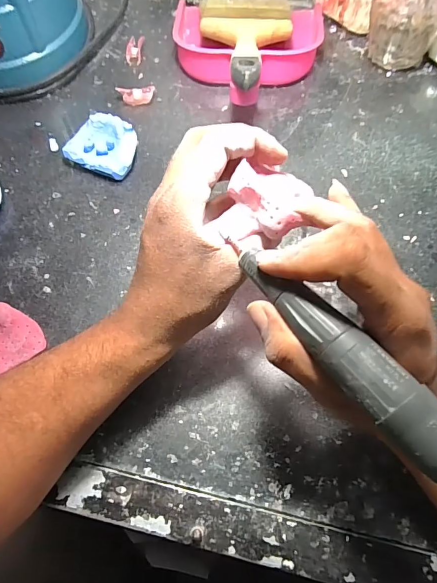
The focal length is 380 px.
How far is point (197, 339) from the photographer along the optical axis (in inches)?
11.77

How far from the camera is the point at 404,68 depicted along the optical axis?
443mm

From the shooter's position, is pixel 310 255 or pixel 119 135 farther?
pixel 119 135

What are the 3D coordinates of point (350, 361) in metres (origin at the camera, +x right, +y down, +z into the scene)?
(0.061, 0.033, 0.176)

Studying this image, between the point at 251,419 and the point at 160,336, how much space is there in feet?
0.317

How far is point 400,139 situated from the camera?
40.5 centimetres

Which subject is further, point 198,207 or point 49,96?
point 49,96

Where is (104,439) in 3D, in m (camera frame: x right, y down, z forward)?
(-0.083, 0.108, 0.265)

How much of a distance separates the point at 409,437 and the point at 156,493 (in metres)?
0.172

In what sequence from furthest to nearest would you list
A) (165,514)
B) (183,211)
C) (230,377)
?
(230,377)
(165,514)
(183,211)

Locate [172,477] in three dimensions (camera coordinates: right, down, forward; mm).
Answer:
(-32, 131, 254)

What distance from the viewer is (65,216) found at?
35.7 centimetres

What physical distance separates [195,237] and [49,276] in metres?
0.171

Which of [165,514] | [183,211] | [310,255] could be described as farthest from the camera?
[165,514]

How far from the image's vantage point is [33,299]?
315 millimetres

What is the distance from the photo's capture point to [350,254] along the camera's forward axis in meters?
0.171

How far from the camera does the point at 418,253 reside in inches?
13.35

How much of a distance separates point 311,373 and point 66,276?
0.751ft

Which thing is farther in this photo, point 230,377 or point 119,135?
point 119,135

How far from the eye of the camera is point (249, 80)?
338 mm

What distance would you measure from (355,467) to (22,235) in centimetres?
33.6

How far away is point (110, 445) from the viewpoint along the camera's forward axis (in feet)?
0.862

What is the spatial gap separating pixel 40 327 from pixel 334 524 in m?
0.261
